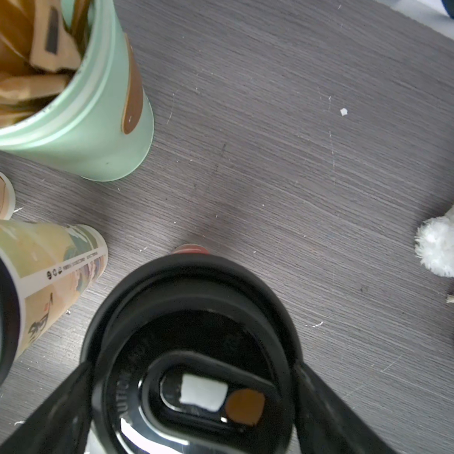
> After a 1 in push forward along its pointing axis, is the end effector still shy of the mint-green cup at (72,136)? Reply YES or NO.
YES
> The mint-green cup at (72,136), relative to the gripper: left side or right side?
Left
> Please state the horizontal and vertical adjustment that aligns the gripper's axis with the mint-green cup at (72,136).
Left by 2.6 in / up by 2.7 in
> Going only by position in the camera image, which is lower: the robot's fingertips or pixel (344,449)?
Pixel (344,449)
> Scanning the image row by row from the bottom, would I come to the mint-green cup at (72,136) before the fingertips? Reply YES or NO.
NO
